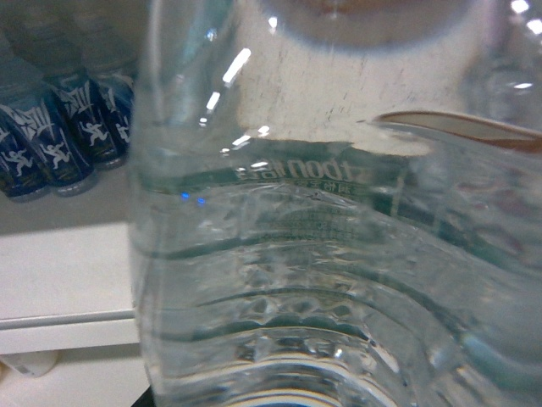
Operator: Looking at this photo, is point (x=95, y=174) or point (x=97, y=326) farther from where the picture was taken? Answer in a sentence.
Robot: Given point (x=95, y=174) and point (x=97, y=326), the farther one from the lens is point (x=95, y=174).
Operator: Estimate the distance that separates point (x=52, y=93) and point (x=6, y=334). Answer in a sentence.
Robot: Measured point to point, point (x=52, y=93) and point (x=6, y=334) are 297 mm apart.
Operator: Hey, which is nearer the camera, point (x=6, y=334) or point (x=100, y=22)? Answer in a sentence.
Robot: Measured from the camera, the closer of point (x=6, y=334) and point (x=100, y=22) is point (x=6, y=334).
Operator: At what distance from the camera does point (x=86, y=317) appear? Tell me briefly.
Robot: The image puts point (x=86, y=317) at a depth of 323 mm.
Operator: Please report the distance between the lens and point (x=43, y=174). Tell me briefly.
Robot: By my estimate, point (x=43, y=174) is 478 mm from the camera.
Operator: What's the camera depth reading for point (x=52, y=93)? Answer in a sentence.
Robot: The distance between the camera and point (x=52, y=93) comes out to 439 mm.
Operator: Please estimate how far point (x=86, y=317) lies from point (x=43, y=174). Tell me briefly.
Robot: Between point (x=86, y=317) and point (x=43, y=174), the distance is 265 mm.
